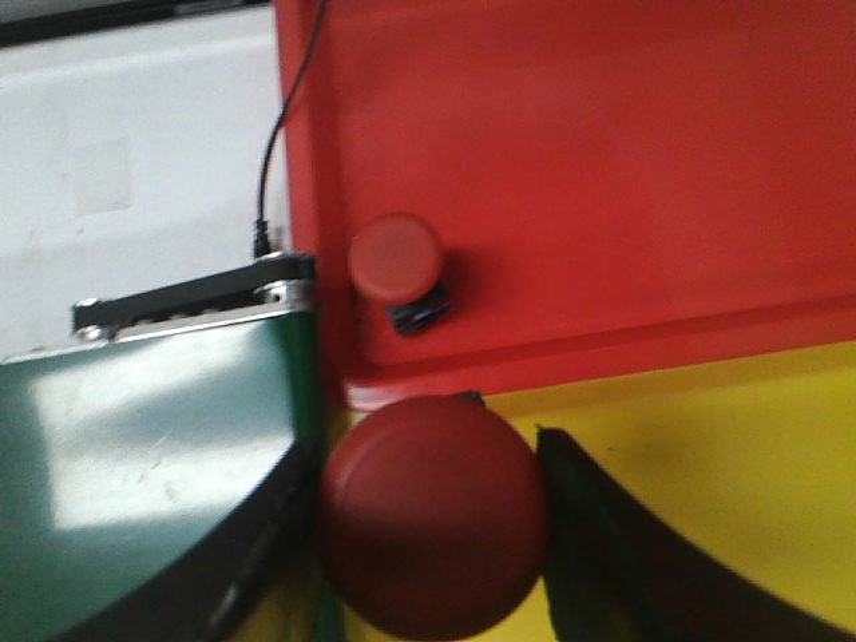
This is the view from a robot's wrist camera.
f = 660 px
[request] How much is the distance from the red button at [396, 253] to the red plastic tray at [629, 170]? Answer in inches.
[reply] ~6.0 inches
[request] Does the red button at [396, 253] measure wider than 0.8 inches across? Reply YES or NO.
[reply] YES
[request] which is deeper the red button at [396, 253] or the red plastic tray
[reply] The red plastic tray
